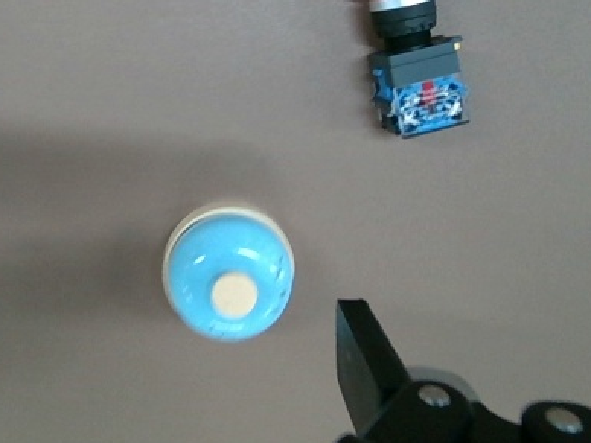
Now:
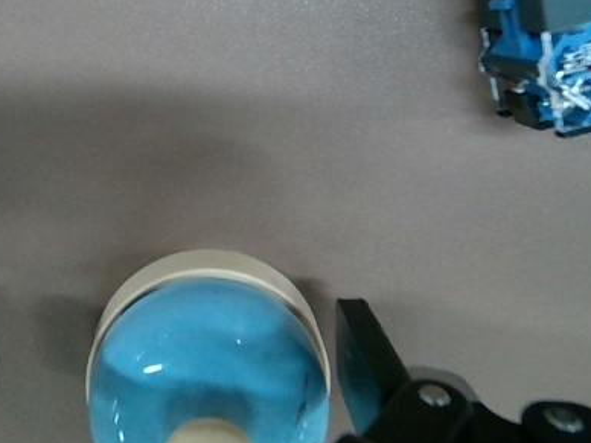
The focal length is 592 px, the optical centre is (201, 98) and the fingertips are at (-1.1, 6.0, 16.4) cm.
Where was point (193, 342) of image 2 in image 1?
[221, 244]
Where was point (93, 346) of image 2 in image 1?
[168, 249]
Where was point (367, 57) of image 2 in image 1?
[313, 97]
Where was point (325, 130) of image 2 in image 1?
[290, 135]
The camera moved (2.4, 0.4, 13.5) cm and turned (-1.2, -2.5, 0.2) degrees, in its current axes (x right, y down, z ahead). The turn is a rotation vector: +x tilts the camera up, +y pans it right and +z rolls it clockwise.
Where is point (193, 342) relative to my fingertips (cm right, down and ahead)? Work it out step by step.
In image 1: (221, 244)
Lens distortion: small
Without the rotation = (221, 244) rotated by (1.2, 2.5, -0.2) degrees = (247, 231)
Shift in y = 231 - 342 = -111 px
Pixels from centre = 231 - 98 = 133 px
Depth = (focal length × move down - pixels from centre × move ahead) / shift = (592 × 0.4 - 133 × 13.5) / (-111) = (236.8 - 1795.5) / (-111) = -1558.7 / (-111) = 14.0 cm
Right of the camera = (x - centre x) × depth / focal length = (193 - 201) × 14.0 / 592 = -0.2 cm
Down from the camera = (y - centre y) × depth / focal length = (342 - 98) × 14.0 / 592 = 5.8 cm
From the fingertips = (right, down, depth) - fingertips = (-0.2, 5.8, 14.0) - (-1.1, 6.0, 16.4) = (0.9, -0.2, -2.4) cm
Between the fingers? yes
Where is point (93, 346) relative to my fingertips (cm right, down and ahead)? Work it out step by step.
In image 1: (168, 249)
Lens distortion: small
Without the rotation = (168, 249) rotated by (1.2, 2.5, -0.2) degrees = (194, 236)
Shift in y = 236 - 346 = -110 px
Pixels from centre = 236 - 98 = 138 px
Depth = (focal length × move down - pixels from centre × move ahead) / shift = (592 × 0.4 - 138 × 13.5) / (-110) = (236.8 - 1863) / (-110) = -1626.2 / (-110) = 14.8 cm
Right of the camera = (x - centre x) × depth / focal length = (93 - 201) × 14.8 / 592 = -2.7 cm
Down from the camera = (y - centre y) × depth / focal length = (346 - 98) × 14.8 / 592 = 6.2 cm
From the fingertips = (right, down, depth) - fingertips = (-2.7, 6.2, 14.8) - (-1.1, 6.0, 16.4) = (-1.6, 0.2, -1.6) cm
Between the fingers? yes
